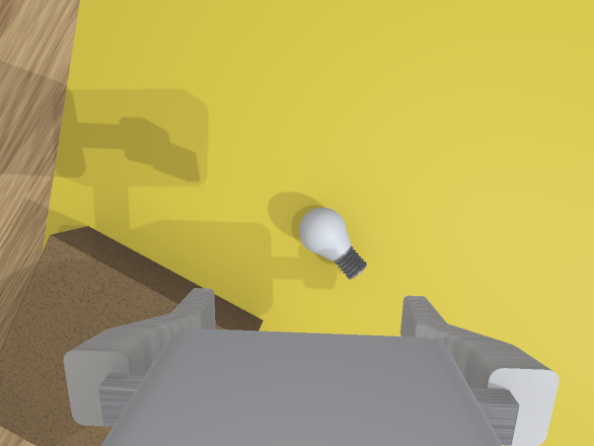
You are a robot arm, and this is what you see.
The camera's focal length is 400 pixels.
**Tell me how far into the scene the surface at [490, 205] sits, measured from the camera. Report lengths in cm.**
22.7

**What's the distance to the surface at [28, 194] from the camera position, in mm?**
249

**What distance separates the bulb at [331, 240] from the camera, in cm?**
21.2

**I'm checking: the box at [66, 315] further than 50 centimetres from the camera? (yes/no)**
No.

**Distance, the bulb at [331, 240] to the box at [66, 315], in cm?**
14.8

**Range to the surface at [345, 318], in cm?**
24.2

